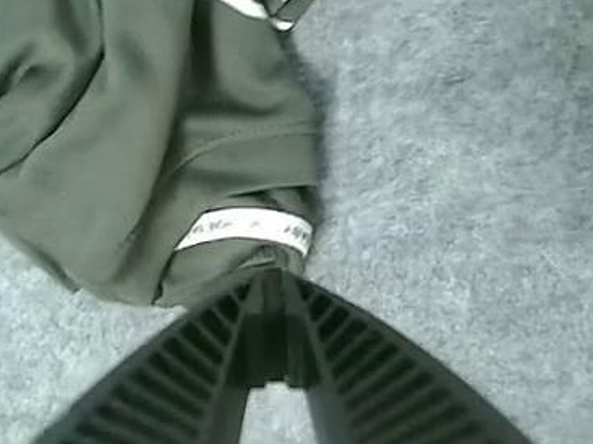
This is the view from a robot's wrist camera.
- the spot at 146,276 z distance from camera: 26.2 centimeters
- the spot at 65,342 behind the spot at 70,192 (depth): 5.0 centimeters
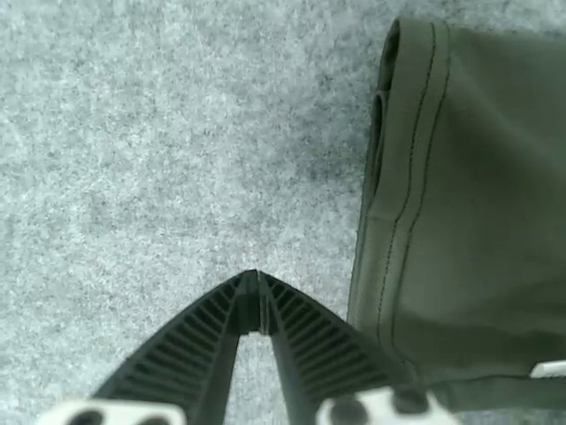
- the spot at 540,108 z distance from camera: 16.0 centimeters
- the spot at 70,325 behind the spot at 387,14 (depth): 3.2 centimeters
